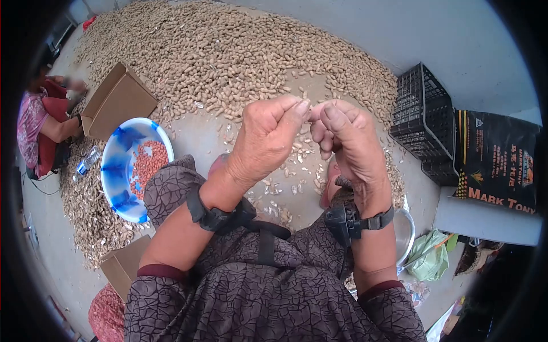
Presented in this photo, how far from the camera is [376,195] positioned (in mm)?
195

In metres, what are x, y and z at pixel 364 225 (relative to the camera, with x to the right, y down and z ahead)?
(0.116, 0.075, 0.216)

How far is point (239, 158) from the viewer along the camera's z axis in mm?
171

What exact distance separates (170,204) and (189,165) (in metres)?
0.20

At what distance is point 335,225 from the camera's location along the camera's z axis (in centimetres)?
21.7

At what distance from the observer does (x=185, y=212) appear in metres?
0.18

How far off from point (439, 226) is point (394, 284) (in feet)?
3.18

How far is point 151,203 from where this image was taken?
0.20m

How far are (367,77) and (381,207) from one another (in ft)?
2.69

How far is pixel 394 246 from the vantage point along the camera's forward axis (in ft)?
0.75

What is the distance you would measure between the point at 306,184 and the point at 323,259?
0.38m

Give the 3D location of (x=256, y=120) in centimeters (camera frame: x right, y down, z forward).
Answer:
(-2.3, -4.8, 15.8)

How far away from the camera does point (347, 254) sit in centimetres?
28.7

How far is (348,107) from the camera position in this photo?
0.19m

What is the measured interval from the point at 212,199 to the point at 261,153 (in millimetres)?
72

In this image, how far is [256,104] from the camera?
0.16m

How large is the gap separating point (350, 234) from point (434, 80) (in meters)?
0.99

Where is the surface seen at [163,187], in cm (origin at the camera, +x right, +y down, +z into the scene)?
(-16.3, 2.2, 20.4)
